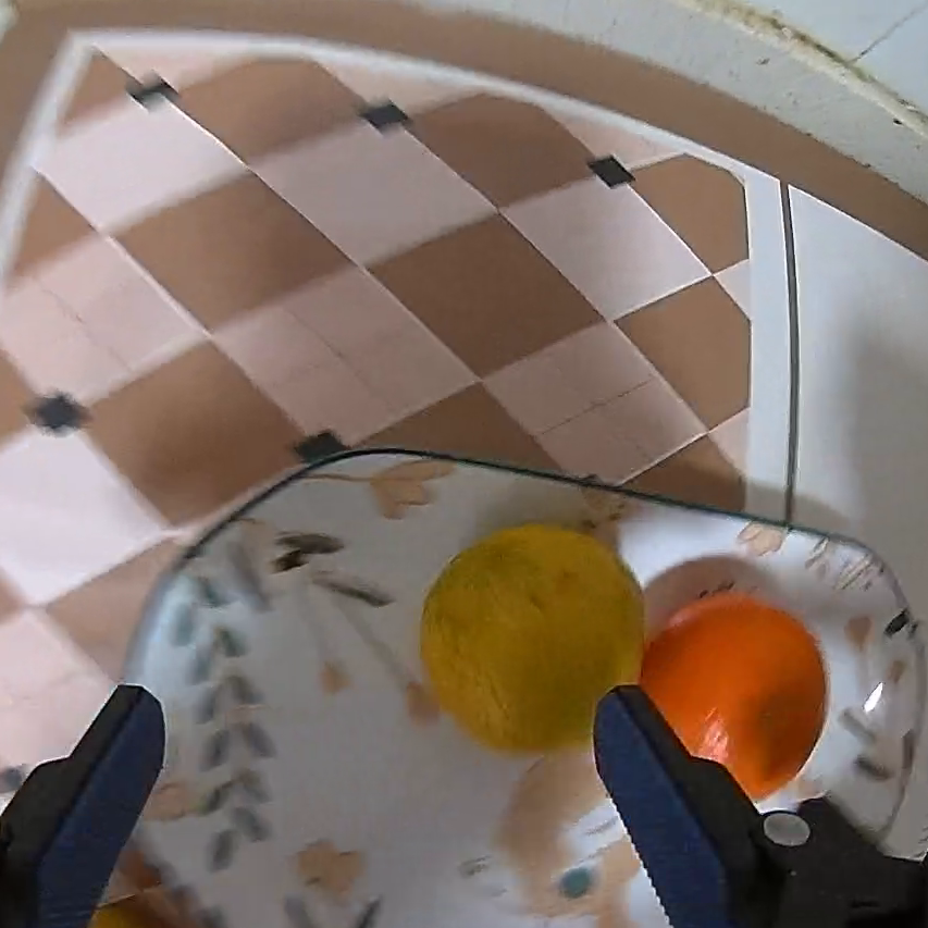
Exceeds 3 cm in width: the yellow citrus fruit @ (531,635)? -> Yes
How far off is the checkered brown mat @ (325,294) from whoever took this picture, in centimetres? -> About 19.6 cm
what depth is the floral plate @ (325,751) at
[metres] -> About 0.184 m
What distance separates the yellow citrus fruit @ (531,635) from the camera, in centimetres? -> About 14.0 cm
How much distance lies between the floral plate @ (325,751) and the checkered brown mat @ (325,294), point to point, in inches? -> About 5.4 in
